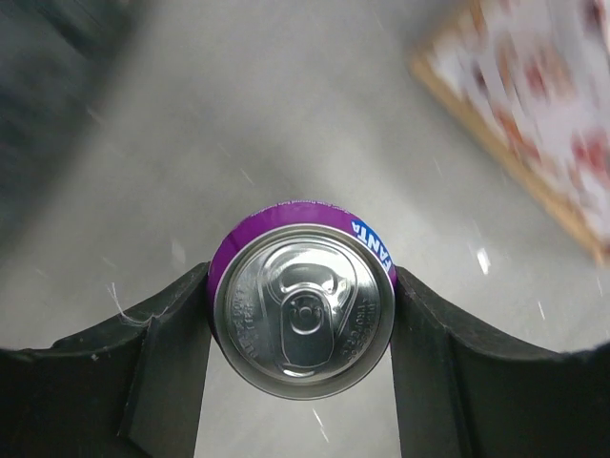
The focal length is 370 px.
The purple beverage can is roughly 2.3 inches across.
